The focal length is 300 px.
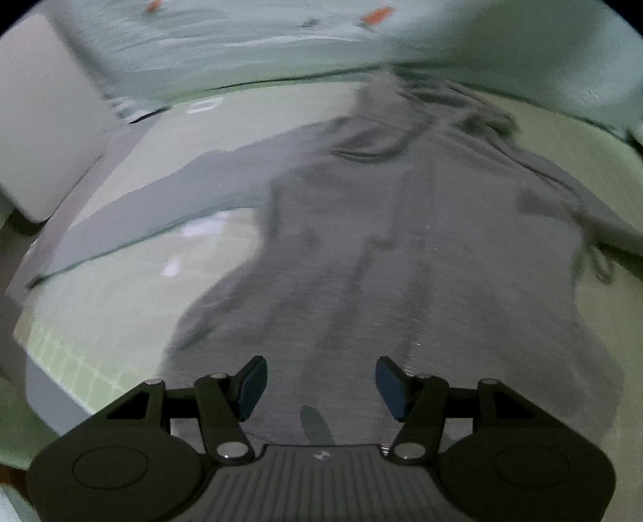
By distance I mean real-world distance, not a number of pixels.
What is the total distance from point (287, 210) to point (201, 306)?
0.127 meters

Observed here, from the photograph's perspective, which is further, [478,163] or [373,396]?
[478,163]

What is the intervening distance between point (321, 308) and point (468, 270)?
0.120 meters

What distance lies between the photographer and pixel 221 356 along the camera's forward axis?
0.199 metres

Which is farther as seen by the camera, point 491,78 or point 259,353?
point 491,78

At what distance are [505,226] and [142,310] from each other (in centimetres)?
36.2

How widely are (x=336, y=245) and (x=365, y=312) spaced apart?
66 mm

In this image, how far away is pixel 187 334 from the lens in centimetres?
20.3

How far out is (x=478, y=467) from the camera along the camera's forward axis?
0.163 ft

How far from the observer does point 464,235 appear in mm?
230

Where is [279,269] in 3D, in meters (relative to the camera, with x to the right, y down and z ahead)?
(-0.036, -0.020, 0.232)

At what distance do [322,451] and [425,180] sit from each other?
0.269m

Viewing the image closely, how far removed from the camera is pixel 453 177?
0.260 metres

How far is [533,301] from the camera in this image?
0.628 feet

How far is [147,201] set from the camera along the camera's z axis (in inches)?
14.28

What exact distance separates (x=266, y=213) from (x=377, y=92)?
25.9 centimetres

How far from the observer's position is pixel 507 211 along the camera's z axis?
23.0 centimetres

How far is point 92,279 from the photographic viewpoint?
0.313 metres

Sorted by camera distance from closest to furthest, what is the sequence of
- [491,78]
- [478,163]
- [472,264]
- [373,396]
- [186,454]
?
[186,454]
[373,396]
[472,264]
[478,163]
[491,78]

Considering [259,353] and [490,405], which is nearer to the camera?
[490,405]

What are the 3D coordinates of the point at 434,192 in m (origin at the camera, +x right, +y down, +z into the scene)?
(0.102, -0.096, 0.255)

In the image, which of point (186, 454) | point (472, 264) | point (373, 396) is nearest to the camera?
point (186, 454)

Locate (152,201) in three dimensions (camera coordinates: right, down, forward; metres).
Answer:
(-0.247, -0.132, 0.359)
